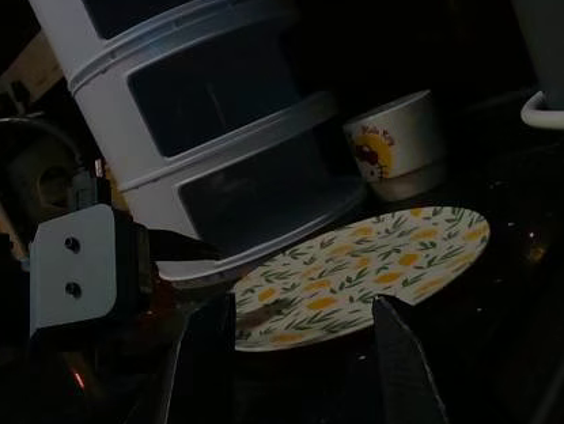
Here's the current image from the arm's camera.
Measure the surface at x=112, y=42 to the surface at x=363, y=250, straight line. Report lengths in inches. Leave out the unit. 10.1
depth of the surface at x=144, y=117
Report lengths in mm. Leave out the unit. 443
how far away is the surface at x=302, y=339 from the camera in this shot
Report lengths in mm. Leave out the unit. 273
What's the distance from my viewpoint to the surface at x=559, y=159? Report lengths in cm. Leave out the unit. 40.5
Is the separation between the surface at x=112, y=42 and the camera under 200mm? No
